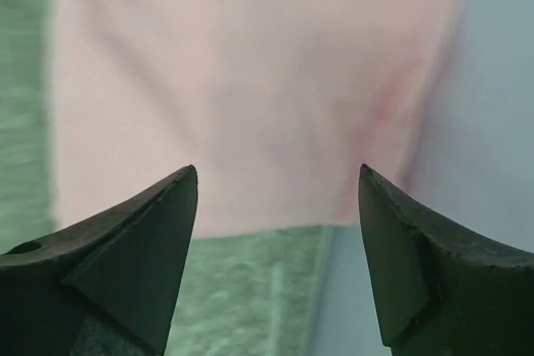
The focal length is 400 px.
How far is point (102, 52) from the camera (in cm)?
23.2
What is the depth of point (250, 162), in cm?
27.1
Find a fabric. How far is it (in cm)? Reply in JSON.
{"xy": [272, 67], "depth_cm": 26.2}
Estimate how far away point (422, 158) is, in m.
0.29
